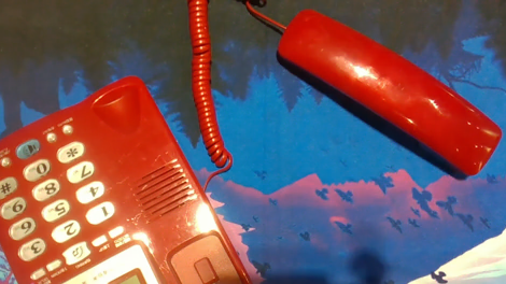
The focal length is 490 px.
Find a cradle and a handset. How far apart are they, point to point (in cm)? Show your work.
Cradle: at (180, 219), depth ≈ 38.3 cm
Handset: at (392, 88), depth ≈ 38.4 cm
Offset in the image plane ≈ 19.6 cm
Depth offset = 38.4 - 38.3 = 0.1 cm
Total distance = √(offset in the image plane² + depth offset²) = √(19.6² + 0.1²) = 19.6 cm
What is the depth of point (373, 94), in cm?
38.6
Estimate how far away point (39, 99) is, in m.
0.426
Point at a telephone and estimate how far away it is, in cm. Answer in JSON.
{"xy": [90, 215], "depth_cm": 38.2}
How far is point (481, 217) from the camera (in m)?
0.425
